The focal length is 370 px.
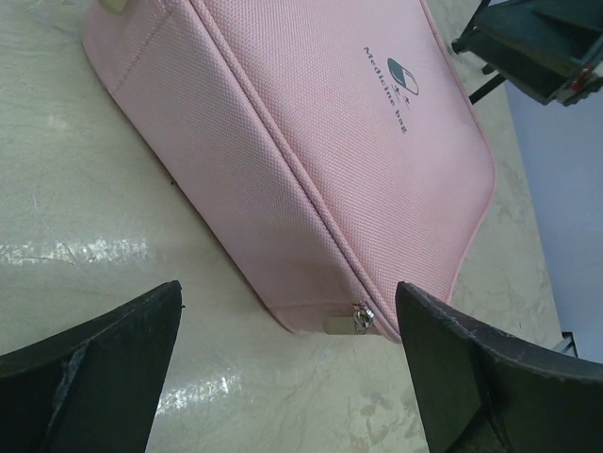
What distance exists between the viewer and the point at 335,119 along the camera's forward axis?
175 mm

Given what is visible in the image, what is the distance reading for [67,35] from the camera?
195mm

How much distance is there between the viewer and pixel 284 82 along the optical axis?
156mm

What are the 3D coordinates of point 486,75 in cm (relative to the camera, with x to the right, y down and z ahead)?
(33.5, -28.7, 68.1)

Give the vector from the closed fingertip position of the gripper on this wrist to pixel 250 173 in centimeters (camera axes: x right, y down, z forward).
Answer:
(-1.9, -5.1, 2.3)

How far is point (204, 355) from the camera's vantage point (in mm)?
212

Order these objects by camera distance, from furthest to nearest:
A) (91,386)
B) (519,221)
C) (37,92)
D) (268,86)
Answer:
1. (519,221)
2. (37,92)
3. (268,86)
4. (91,386)

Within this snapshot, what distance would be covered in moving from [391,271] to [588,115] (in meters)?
0.72

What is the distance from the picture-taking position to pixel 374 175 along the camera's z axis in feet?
0.62

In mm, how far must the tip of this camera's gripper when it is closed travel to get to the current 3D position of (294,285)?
58

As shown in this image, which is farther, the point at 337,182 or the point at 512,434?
the point at 337,182

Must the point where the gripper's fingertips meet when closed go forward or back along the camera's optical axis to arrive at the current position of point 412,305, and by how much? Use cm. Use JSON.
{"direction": "back", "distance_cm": 2.1}

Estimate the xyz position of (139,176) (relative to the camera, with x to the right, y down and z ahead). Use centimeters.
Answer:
(-9.5, -3.0, 20.7)

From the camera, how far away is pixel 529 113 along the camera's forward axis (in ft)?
2.43

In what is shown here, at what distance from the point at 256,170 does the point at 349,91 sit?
0.210 feet

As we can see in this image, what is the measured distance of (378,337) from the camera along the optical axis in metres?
0.32

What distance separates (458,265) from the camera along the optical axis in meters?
0.24

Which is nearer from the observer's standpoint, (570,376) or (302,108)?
(570,376)

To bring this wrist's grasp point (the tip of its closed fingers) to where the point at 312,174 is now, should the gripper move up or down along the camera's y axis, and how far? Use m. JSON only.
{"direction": "up", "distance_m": 0.049}

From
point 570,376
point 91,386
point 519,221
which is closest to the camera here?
point 570,376

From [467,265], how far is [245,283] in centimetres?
33.4

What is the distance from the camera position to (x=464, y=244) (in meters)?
0.25

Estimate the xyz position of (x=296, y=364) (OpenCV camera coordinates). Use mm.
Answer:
(-8, 94, 254)

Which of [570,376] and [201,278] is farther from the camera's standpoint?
[201,278]

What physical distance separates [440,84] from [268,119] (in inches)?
6.86

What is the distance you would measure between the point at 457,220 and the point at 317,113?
13.5cm

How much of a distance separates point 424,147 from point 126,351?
0.20m
